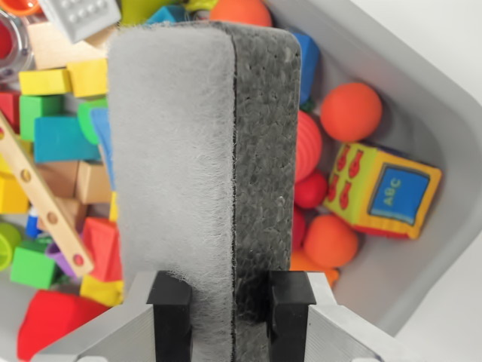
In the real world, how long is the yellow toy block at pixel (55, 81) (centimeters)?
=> 4.9 cm
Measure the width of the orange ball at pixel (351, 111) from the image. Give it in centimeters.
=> 6.0 cm
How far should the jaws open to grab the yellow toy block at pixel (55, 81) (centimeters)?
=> 2.3 cm
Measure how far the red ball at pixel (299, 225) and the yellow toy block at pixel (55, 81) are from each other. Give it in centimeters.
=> 28.5 cm
